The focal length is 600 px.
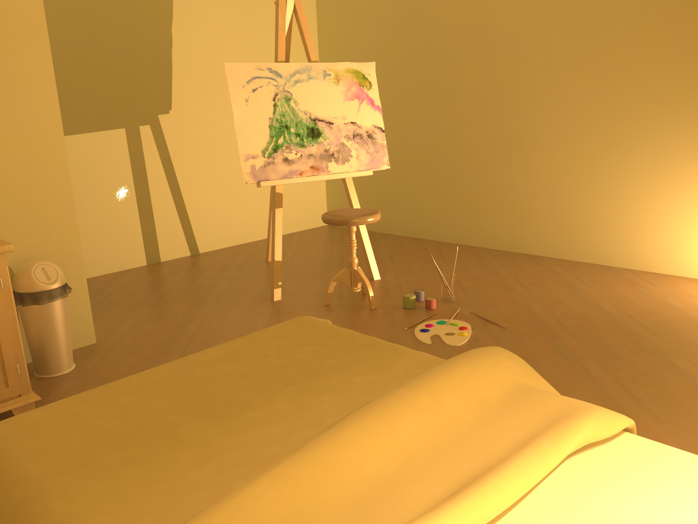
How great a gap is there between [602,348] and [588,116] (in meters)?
1.94

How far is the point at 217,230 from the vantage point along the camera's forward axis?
17.3 feet

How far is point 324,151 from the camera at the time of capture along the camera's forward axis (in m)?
3.88

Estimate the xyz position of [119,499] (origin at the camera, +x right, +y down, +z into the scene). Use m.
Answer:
(-0.45, 0.46, 1.17)

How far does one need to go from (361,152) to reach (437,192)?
52.2 inches

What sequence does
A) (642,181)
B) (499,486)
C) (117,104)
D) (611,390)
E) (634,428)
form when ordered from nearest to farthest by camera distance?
(499,486)
(634,428)
(611,390)
(642,181)
(117,104)

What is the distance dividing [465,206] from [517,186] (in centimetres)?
50

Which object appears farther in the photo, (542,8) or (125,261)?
(125,261)

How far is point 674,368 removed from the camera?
8.51 feet

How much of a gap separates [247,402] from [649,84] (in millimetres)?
3452

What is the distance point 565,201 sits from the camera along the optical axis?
4357 mm

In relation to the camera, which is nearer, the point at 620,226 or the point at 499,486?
the point at 499,486

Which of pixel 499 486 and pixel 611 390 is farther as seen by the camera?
pixel 611 390

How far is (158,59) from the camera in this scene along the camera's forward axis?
468 centimetres

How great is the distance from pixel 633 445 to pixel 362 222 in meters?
2.22

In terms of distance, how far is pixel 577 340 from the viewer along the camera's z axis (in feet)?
9.65

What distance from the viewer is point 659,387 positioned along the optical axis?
95.7 inches

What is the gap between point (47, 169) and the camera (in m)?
2.91

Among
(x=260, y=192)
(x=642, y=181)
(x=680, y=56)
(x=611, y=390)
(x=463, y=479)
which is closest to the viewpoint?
(x=463, y=479)

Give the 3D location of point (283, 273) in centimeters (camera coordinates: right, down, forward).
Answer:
(-48, 8, 442)

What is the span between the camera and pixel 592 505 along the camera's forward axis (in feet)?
3.79

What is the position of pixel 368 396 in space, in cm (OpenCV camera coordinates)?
(5, 34, 155)

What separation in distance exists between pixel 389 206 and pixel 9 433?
4.38 metres
